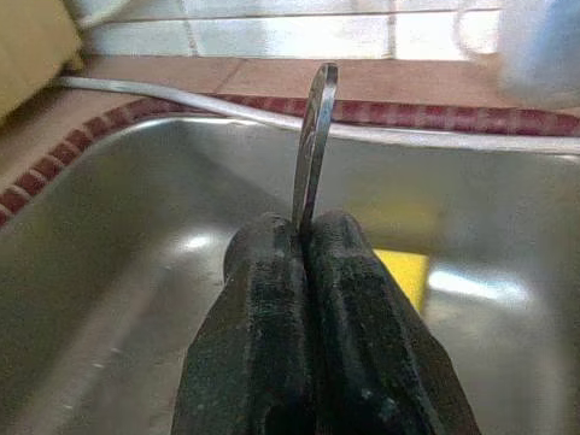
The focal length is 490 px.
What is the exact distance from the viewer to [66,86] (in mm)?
460

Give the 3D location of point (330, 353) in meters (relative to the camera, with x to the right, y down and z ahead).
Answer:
(0.005, 0.018, 0.066)

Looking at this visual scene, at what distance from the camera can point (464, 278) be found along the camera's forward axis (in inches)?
15.23

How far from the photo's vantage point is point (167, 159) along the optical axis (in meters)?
0.423

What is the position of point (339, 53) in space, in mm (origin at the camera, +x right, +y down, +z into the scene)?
(41, -136, 402)

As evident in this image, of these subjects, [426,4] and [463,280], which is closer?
[426,4]

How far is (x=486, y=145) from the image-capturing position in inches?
11.85

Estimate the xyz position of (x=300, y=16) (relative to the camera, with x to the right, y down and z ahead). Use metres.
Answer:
(0.009, -0.165, 0.394)

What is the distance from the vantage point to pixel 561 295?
0.326m

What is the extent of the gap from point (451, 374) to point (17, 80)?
0.449 metres

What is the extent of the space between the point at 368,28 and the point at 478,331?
24.7cm

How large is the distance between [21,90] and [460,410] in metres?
0.453

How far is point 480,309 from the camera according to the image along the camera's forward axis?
0.379 meters

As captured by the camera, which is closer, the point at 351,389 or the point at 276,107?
the point at 351,389

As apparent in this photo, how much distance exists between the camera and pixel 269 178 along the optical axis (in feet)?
1.332

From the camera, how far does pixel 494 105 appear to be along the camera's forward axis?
32.1 centimetres

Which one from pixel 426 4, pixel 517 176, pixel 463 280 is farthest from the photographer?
pixel 463 280

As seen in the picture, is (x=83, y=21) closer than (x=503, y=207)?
No

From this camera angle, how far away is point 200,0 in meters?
0.418

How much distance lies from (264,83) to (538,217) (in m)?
0.228

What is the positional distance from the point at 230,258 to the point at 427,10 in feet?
1.078

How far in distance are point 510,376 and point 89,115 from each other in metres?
0.392

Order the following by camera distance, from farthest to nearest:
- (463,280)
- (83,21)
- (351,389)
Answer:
(83,21) > (463,280) > (351,389)
